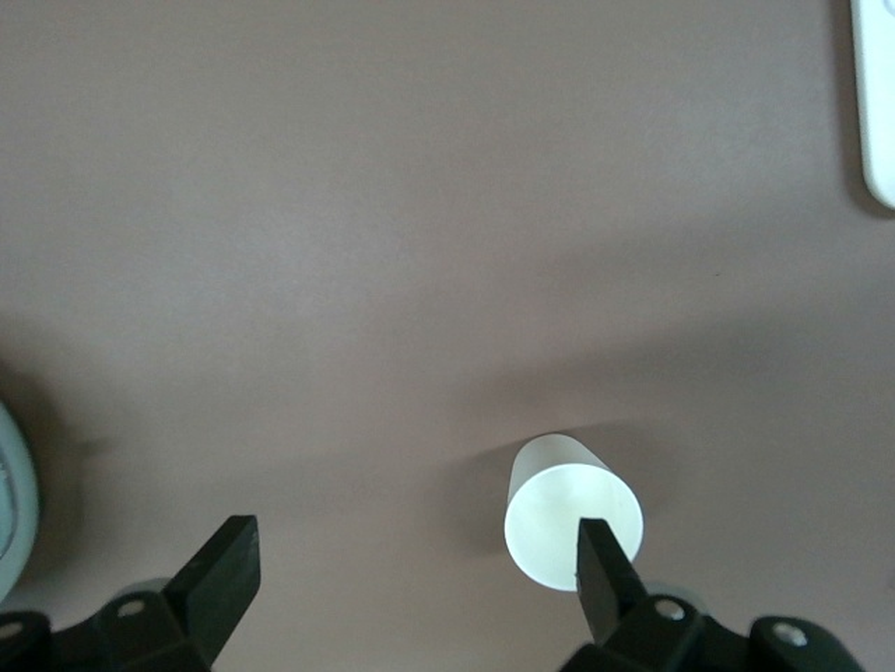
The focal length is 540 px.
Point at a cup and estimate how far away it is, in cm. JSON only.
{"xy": [561, 483], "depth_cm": 30.2}
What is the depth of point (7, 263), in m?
0.379
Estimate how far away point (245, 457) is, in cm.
39.5
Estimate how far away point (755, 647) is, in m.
0.097
